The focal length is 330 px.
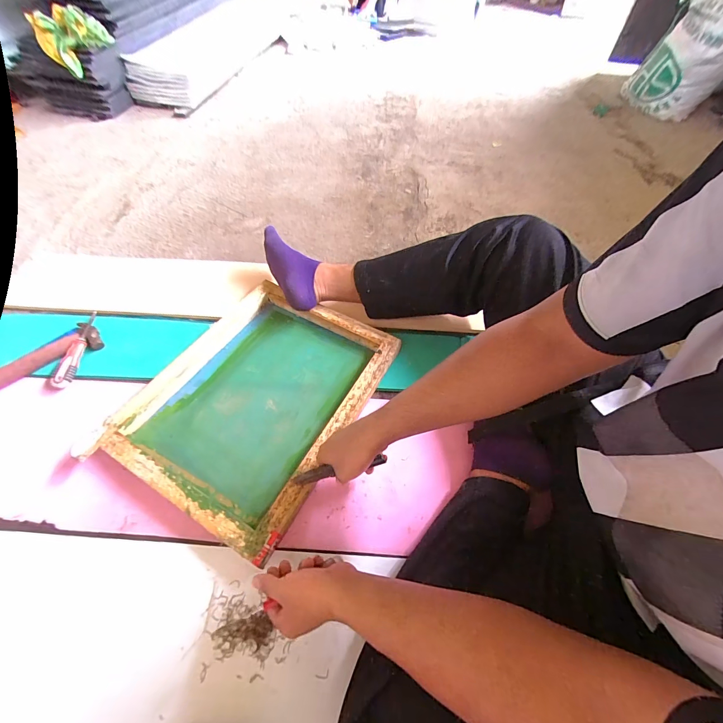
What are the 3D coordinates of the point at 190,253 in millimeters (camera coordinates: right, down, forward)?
(-459, -290, 884)

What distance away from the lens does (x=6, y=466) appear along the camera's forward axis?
1.806ft

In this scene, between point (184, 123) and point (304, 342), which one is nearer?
point (304, 342)

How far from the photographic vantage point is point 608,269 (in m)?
0.275

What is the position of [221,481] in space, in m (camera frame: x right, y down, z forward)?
(-0.237, 0.203, 0.560)

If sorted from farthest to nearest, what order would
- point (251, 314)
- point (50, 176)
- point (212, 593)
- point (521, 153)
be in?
point (521, 153) → point (50, 176) → point (251, 314) → point (212, 593)

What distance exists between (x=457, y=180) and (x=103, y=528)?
126.7 cm

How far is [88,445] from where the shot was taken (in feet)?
1.749

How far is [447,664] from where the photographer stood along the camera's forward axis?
11.38 inches

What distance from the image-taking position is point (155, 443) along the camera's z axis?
1.944ft

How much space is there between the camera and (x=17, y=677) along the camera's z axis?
0.422 meters

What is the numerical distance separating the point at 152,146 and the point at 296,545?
4.622ft

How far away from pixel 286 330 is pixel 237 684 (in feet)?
1.891

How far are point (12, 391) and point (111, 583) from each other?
419 millimetres

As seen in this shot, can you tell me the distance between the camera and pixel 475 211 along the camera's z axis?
1025 millimetres

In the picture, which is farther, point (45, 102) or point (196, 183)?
point (45, 102)

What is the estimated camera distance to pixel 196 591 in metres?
0.475

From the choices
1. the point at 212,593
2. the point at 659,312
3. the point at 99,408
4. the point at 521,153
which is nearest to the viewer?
the point at 659,312

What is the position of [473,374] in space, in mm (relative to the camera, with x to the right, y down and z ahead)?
(128, 14, 376)

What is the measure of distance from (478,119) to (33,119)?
65.38 inches

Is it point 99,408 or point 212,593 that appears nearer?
point 212,593

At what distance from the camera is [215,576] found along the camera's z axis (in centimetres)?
48.5

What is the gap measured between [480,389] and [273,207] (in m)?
0.896
